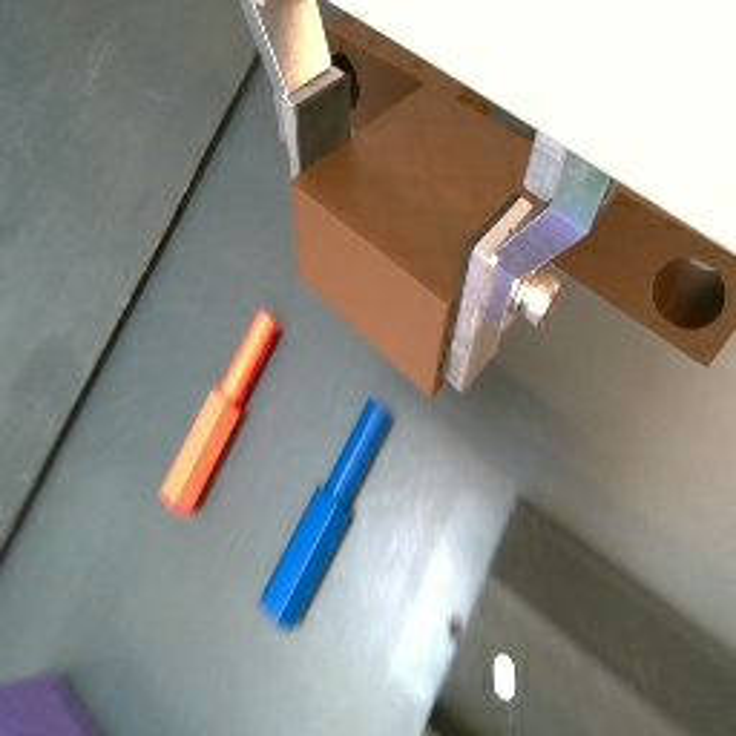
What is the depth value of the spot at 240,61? 33.6 cm
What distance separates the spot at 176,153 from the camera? 32.2 cm
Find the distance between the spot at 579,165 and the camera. 9.1 cm
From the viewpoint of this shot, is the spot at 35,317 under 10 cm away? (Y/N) N
